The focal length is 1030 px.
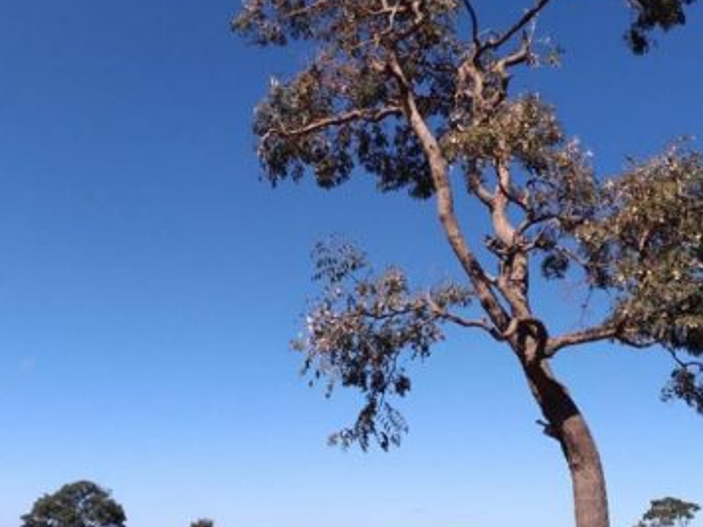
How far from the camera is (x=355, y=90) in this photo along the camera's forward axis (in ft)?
62.1

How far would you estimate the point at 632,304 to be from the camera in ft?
44.9

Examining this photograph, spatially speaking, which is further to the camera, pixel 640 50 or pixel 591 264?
pixel 640 50

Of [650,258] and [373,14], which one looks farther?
[373,14]

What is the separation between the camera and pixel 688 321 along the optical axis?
1325 centimetres

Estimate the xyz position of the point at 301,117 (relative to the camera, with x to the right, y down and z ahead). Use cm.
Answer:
(-90, -270, 1914)

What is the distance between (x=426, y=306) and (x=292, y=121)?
16.3 feet

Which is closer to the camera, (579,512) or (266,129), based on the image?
(579,512)

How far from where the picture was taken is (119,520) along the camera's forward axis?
79448 mm

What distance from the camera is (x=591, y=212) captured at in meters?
15.4

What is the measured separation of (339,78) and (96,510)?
217ft

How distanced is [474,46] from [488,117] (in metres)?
2.44

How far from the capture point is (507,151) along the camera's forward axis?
15.4 metres

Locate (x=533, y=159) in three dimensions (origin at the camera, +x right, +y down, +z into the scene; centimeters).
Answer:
(280, -160, 1562)

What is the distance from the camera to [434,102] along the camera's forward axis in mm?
19151

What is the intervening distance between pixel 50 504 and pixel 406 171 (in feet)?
212

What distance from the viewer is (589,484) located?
47.9ft

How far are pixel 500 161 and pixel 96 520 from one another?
69436 millimetres

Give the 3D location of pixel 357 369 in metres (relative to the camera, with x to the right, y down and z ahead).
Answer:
(0.11, 1.75, 16.95)

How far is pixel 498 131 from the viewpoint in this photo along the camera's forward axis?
15318mm

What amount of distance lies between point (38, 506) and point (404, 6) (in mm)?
67856
